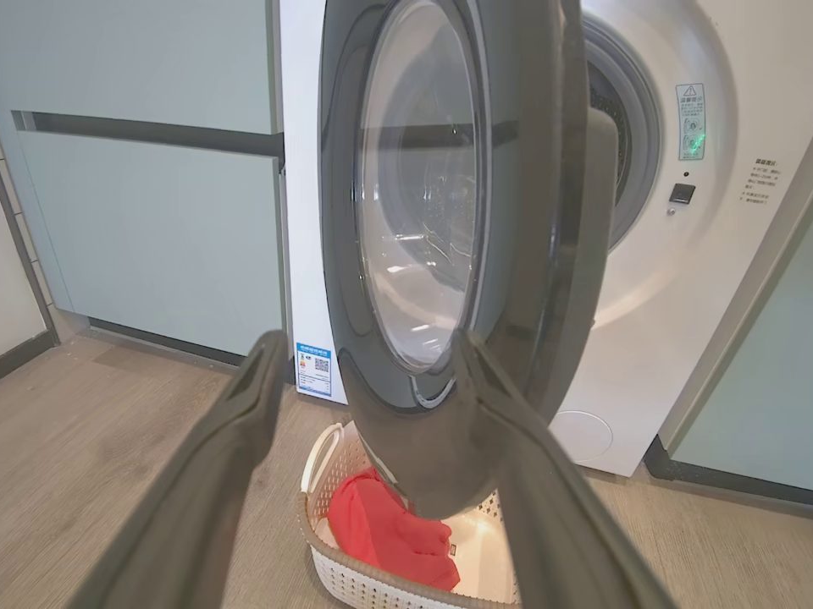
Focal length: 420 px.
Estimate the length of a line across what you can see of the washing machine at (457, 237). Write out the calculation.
Real span ~ 60.4 cm
Opposite edges: (288, 237), (761, 237)
Apparent span = 761 - 288 = 473 px
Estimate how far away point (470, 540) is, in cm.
59.6
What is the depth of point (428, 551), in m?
0.471
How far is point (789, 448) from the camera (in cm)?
57.7
